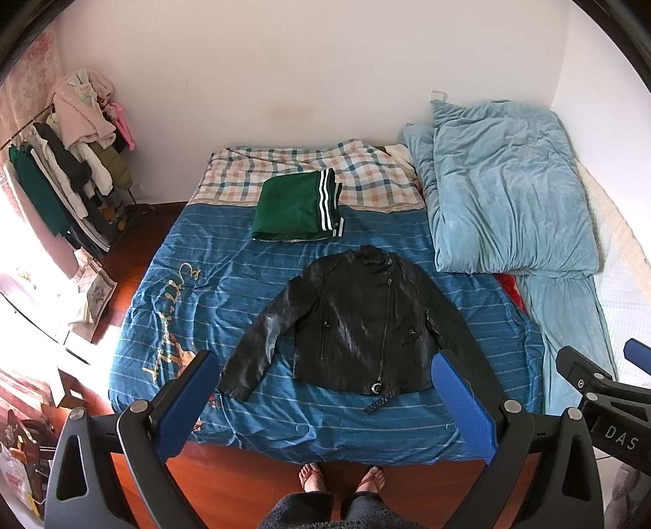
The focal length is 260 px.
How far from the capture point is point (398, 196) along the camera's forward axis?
1251 mm

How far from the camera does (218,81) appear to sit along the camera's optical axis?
1190 mm

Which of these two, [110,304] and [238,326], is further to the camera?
[110,304]

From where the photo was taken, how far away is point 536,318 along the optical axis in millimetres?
848

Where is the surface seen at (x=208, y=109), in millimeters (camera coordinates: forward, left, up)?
(1344, 749, 1014)

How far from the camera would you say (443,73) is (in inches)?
42.59

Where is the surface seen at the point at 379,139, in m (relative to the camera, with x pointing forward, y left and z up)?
(1.529, -0.350, 0.818)

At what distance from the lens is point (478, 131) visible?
115.4cm

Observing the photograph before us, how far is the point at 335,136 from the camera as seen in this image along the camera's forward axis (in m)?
1.536

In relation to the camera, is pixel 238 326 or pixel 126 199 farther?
pixel 126 199

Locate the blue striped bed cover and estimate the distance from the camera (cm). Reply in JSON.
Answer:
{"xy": [239, 275], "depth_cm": 102.4}

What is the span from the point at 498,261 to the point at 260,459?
4.705 ft

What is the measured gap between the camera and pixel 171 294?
37.16 inches

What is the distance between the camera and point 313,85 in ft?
4.079

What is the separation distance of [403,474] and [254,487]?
2.473ft

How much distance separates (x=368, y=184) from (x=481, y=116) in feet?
2.847

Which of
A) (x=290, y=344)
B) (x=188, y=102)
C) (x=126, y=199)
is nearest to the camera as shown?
(x=290, y=344)

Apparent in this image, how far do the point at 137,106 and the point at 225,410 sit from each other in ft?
6.461

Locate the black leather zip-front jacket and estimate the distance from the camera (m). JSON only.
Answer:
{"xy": [360, 322], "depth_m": 0.886}
